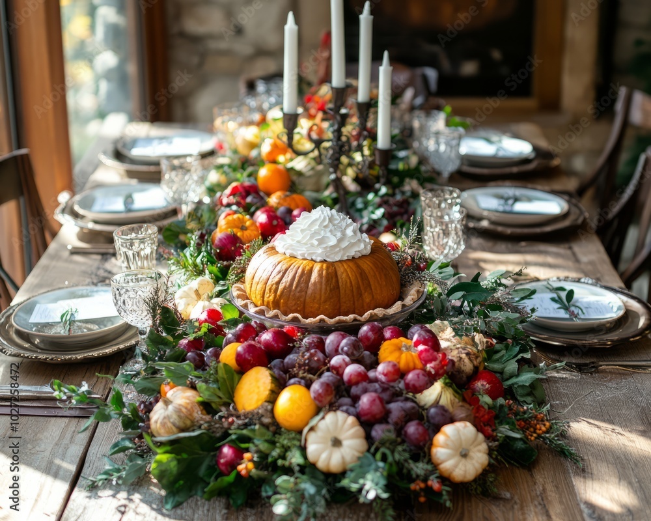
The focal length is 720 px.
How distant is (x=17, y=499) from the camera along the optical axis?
0.94 metres

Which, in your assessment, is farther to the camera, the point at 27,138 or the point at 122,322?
the point at 27,138

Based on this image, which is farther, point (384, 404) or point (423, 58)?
point (423, 58)

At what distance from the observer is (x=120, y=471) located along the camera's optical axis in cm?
97

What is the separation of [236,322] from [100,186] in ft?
3.78

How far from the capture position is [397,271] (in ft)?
4.12

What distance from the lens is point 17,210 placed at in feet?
8.83

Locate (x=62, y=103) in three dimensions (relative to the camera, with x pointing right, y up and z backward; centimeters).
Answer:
(-104, 62, -284)

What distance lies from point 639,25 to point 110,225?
11.6 ft

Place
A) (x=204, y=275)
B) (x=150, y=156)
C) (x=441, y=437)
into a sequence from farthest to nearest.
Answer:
(x=150, y=156) → (x=204, y=275) → (x=441, y=437)

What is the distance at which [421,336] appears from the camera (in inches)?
41.8

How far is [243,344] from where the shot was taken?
1.04 m

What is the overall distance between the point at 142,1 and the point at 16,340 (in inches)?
116

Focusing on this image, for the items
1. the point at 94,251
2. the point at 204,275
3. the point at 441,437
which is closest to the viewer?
the point at 441,437

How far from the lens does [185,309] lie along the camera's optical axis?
1.31 m

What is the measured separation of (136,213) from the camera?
195cm

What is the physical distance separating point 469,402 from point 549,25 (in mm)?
3744

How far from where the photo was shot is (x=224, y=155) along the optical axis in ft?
7.54

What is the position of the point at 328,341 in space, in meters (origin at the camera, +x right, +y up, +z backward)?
(0.00, -0.12, -1.04)

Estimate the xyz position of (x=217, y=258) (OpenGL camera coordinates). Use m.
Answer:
(-0.22, 0.00, -1.48)

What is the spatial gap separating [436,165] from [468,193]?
0.42ft

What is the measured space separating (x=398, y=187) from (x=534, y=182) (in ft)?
2.18

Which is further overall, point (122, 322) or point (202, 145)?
point (202, 145)
